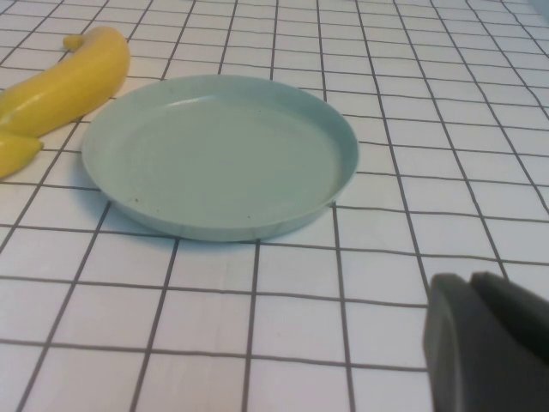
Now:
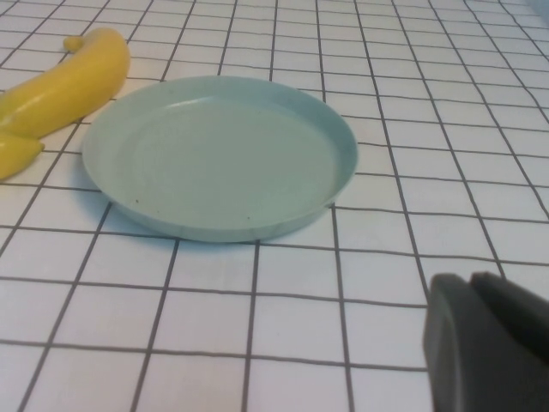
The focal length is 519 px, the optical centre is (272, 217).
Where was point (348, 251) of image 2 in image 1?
[349, 251]
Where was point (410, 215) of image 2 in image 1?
[411, 214]
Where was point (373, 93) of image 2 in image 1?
[374, 92]
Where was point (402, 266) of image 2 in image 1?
[403, 266]
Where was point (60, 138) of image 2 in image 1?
[59, 137]
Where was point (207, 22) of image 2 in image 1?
[207, 21]
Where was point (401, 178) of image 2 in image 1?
[402, 177]
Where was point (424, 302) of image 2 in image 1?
[425, 302]
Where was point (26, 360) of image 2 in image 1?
[24, 360]
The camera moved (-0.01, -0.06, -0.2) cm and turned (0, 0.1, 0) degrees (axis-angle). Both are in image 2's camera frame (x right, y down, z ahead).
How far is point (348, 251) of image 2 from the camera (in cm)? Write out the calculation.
Same point in image 1: (349, 251)
Lens distortion: small
Without the rotation = (349, 251) rotated by (0, -0.1, 0) degrees = (348, 251)
Disparity in x = 348 - 348 = 0 px, too small to triangulate
Depth by eye ≈ 32.0 cm
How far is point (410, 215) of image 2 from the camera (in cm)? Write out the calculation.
Same point in image 1: (411, 214)
Lens distortion: small
Without the rotation = (411, 214) rotated by (0, -0.1, 0) degrees = (410, 214)
Disparity in y = 214 - 215 = -1 px, too small to triangulate
Depth by eye ≈ 35.0 cm
